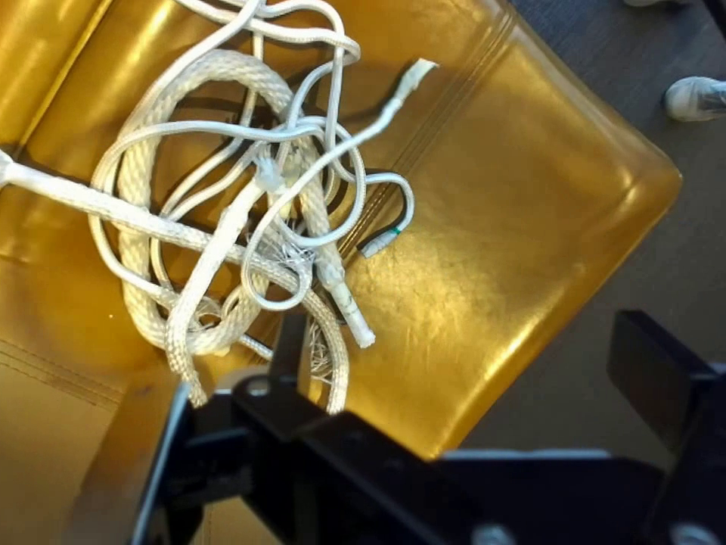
Say whether the spot at pixel [221, 431] is located less than 2.9 in from the camera that shot this. Answer yes or no.
no
How far is the spot at pixel [306, 309] from where the picture was taken in inches? Answer in a sentence.
The distance from the camera to the spot at pixel [306, 309] is 16.5 in.
Distance of the spot at pixel [323, 341] from the lens in inches? Answer in a sentence.
The estimated depth of the spot at pixel [323, 341] from the camera is 17.0 in.
Figure out whether the spot at pixel [630, 154] or the spot at pixel [415, 488] is nearer the camera. Answer in a sentence.
When the spot at pixel [415, 488] and the spot at pixel [630, 154] are compared by distance to the camera, the closer is the spot at pixel [415, 488].
What's the depth to the spot at pixel [253, 431] in inches? Answer in a sentence.
In this image, the depth of the spot at pixel [253, 431] is roughly 4.3 in.
What distance separates the spot at pixel [82, 101] from the camera in inches? Answer in a sentence.
From the lens, the spot at pixel [82, 101] is about 12.9 in away.
Estimate how far the spot at pixel [82, 101] lies from the spot at pixel [323, 341] in the physical scene. In inches, please. Answer in a sentence.
The spot at pixel [323, 341] and the spot at pixel [82, 101] are 9.0 in apart.
